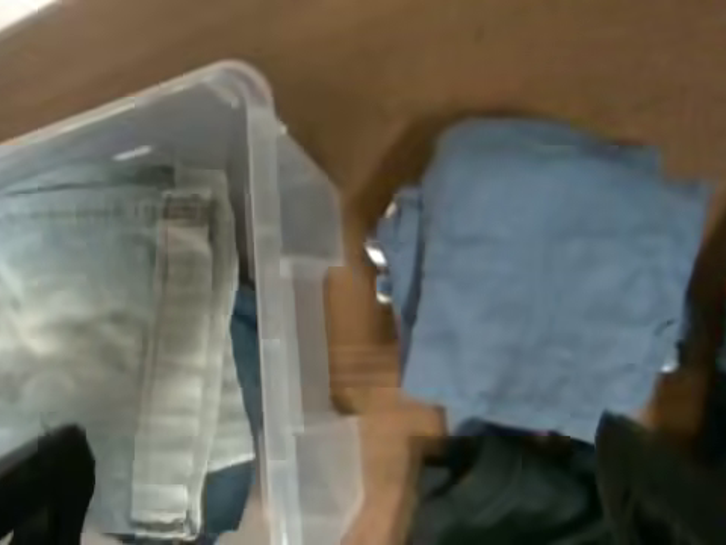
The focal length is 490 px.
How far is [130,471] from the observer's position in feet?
0.839

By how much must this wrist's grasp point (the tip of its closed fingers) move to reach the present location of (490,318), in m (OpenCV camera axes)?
(0.075, -0.010, 0.173)

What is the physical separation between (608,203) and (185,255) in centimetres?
22.2

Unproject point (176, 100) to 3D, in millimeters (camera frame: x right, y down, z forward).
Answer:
(-97, -89, 247)

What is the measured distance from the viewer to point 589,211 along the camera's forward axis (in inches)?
9.85

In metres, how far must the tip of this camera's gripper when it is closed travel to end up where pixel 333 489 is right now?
0.219

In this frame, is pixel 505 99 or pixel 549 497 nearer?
pixel 549 497

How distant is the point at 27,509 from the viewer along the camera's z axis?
7.2 centimetres

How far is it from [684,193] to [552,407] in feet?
0.401

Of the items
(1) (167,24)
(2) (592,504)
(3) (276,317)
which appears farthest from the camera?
(1) (167,24)

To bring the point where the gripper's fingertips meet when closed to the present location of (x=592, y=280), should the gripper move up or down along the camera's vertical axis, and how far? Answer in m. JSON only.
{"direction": "up", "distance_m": 0.030}

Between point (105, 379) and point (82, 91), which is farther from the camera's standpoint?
point (82, 91)

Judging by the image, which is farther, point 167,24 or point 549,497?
point 167,24

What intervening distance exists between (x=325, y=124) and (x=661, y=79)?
0.705ft

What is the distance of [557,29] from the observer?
0.322 m

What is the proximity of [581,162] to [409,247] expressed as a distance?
9.6cm

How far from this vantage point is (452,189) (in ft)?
0.877

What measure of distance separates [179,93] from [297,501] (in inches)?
8.01

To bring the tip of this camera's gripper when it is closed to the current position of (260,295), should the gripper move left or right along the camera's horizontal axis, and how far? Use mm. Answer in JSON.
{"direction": "left", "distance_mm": 40}

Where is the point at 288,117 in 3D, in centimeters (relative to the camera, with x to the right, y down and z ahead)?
(-6.0, -12.2, 38.2)

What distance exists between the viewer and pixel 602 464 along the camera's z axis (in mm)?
95

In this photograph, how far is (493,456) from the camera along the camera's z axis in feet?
0.893

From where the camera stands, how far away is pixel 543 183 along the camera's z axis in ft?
0.838

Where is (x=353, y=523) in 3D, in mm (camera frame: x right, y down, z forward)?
(-7, 166, 326)

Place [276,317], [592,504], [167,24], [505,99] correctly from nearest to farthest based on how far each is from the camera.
[276,317] → [592,504] → [505,99] → [167,24]

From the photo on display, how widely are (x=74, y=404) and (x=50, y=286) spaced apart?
3.03 inches

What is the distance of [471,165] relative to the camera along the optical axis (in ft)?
0.877
